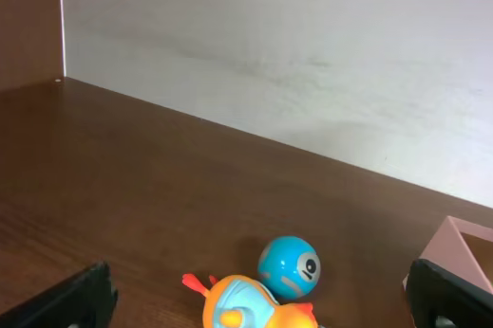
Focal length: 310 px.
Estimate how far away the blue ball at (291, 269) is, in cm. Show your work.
Real size ≈ 5.4 cm
Edge pixels: (265, 248), (313, 286)
Size in the image = √((313 - 265)² + (286 - 248)²) = 61 px
Depth = focal length · real size / size in the image = 310 · 5.4 / 61 = 27.4 cm
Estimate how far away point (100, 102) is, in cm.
59.8
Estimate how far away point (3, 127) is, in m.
0.444
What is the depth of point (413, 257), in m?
0.404
